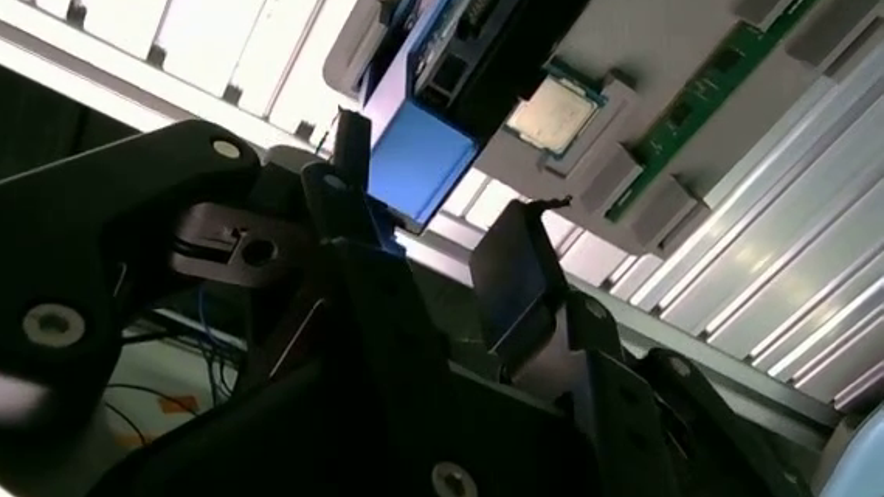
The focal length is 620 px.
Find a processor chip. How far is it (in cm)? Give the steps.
Pixel: (551, 118)
Edge pixels: (530, 143), (575, 87)
Apparent size = sqrt((575 - 530)**2 + (143 - 87)**2) = 72 px
Real size ~ 3.2 cm
Distance = focal length * real size / apparent size = 620 * 3.2 / 72 = 27.6 cm
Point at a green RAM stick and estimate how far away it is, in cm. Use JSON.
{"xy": [748, 44], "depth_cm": 26.7}
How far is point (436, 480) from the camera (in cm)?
6.3
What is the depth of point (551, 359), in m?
0.11
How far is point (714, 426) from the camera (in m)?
0.10
